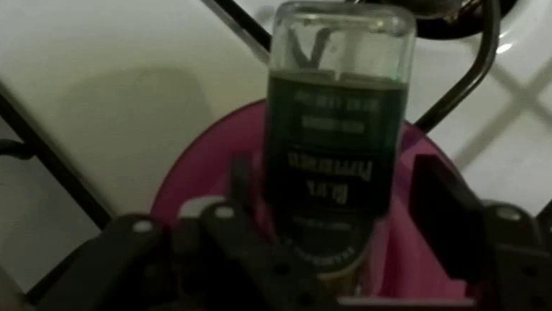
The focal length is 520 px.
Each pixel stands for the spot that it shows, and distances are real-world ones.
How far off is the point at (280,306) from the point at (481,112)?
22.1 cm

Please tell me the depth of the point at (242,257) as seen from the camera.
10.0 cm

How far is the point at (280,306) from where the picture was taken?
8.8 cm

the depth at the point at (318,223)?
15.1 cm

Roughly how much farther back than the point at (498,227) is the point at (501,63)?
16.2 cm

